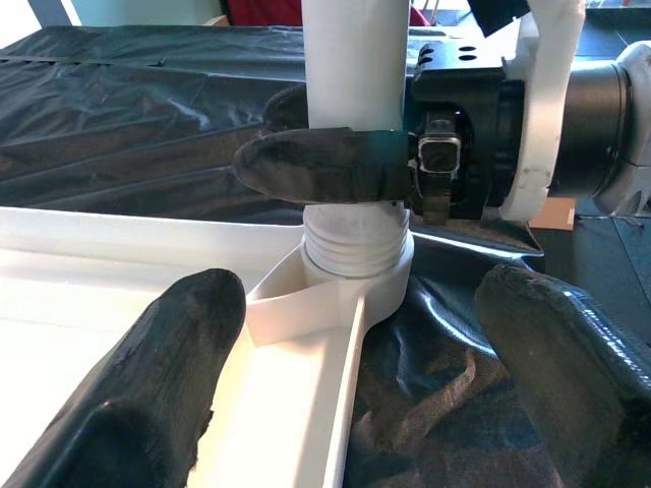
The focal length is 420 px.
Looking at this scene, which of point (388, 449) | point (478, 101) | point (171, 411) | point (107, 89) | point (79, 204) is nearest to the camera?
point (171, 411)

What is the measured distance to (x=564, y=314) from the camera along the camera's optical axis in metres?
0.072

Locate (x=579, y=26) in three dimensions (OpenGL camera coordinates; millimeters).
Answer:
(61, 53, -100)

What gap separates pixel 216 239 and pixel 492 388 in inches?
5.53

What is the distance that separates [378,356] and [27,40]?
0.660m

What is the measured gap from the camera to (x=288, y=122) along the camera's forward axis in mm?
158

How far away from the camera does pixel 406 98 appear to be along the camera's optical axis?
0.132 m

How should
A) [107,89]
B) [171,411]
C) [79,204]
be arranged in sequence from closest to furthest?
[171,411] < [79,204] < [107,89]

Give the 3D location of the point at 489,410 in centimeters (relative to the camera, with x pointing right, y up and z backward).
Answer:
(6.3, -6.6, -16.3)

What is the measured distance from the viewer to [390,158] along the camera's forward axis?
125 mm

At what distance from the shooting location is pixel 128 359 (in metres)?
0.063

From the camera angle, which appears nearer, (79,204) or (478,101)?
(478,101)

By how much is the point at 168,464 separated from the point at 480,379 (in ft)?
0.462

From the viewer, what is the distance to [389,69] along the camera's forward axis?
12.5cm

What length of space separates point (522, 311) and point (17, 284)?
0.765 ft

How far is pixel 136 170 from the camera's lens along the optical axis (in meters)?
0.291

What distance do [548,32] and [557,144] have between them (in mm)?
29

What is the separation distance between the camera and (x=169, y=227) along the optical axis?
7.87 inches

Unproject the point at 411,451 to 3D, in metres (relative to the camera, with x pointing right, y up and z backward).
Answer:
(0.030, -0.078, -0.154)

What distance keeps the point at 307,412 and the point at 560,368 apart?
11.2cm

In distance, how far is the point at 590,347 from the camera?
0.213 feet

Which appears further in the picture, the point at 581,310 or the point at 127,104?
the point at 127,104

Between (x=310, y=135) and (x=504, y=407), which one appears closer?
(x=310, y=135)
